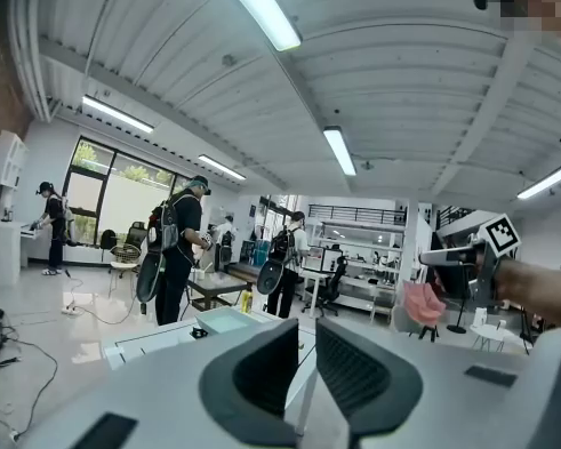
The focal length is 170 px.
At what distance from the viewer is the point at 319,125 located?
6.332ft

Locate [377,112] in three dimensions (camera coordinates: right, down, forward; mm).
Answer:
(1096, -1357, 1654)

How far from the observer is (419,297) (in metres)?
2.33

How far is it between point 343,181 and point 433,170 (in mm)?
1790

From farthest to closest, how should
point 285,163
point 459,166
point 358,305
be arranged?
point 285,163
point 358,305
point 459,166

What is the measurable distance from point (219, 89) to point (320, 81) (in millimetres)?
1206

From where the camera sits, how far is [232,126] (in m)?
2.59

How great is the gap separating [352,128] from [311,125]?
0.57 meters

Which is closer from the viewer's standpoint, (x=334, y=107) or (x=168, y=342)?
(x=168, y=342)

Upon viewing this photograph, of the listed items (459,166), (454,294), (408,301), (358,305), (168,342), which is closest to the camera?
(454,294)

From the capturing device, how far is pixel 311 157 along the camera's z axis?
3108 mm

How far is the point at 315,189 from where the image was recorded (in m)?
4.42

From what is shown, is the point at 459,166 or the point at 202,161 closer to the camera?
the point at 459,166

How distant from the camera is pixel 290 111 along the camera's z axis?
2039mm

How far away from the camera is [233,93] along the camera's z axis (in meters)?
1.87

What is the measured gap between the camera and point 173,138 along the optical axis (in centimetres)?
316.8

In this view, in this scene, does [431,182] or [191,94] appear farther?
[431,182]

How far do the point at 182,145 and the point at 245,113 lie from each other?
202.7cm

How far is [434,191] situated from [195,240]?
420.2 centimetres

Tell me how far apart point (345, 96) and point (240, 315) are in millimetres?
2195

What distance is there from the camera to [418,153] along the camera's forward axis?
6.720 feet

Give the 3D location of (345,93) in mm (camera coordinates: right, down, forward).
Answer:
(652, -1438, 1537)

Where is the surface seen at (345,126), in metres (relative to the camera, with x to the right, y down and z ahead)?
(0.838, -1.346, 2.058)
